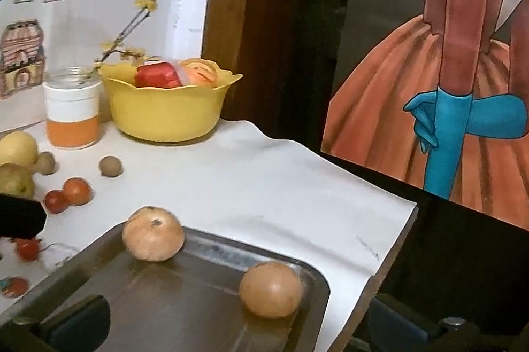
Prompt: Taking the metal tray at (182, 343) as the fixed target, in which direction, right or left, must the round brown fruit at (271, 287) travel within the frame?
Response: left

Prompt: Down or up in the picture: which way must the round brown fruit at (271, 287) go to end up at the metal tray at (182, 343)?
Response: down

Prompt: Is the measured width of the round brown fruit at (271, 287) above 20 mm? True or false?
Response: true

